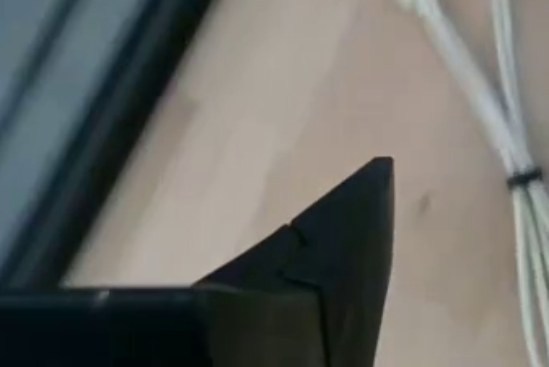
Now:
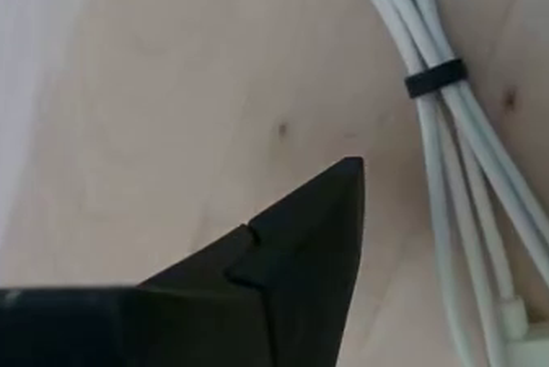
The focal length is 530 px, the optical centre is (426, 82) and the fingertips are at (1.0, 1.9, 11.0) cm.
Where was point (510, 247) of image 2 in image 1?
out of view
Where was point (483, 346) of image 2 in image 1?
[548, 363]
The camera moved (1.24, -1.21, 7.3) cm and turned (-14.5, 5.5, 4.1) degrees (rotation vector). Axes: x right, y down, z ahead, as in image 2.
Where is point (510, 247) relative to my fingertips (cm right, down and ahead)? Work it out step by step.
In image 1: out of view, so can't triangulate
Depth ≈ 9.6 cm
Right of the camera = (x - centre x) · depth / focal length = (510 - 426) · 9.6 / 530 = 1.5 cm
Down from the camera = (y - centre y) · depth / focal length = (247 - 82) · 9.6 / 530 = 3.0 cm
Offset = (right, down, depth) - fingertips = (1.5, 3.0, 9.6) - (1.0, 1.9, 11.0) = (0.5, 1.1, -1.4) cm
Would the fingertips close on that exact spot? yes
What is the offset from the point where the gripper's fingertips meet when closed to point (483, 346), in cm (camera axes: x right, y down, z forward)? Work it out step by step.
In image 1: (548, 363)
Lens distortion: small
With the camera's turn undone = (548, 363) rotated by (14.5, -5.5, -4.1) degrees = (500, 199)
Parallax in y = 199 - 346 = -147 px
Pixels from centre = 199 - 82 = 117 px
Depth = (focal length · move down - pixels from centre · move ahead) / parallax = (530 · (-1.21) - 117 · 7.3) / (-147) = (-641.3 - 854.1) / (-147) = -1495.4 / (-147) = 10.2 cm
Right of the camera = (x - centre x) · depth / focal length = (483 - 426) · 10.2 / 530 = 1.1 cm
Down from the camera = (y - centre y) · depth / focal length = (346 - 82) · 10.2 / 530 = 5.1 cm
Offset = (right, down, depth) - fingertips = (1.1, 5.1, 10.2) - (1.0, 1.9, 11.0) = (0.1, 3.2, -0.8) cm
Would the fingertips close on that exact spot? no
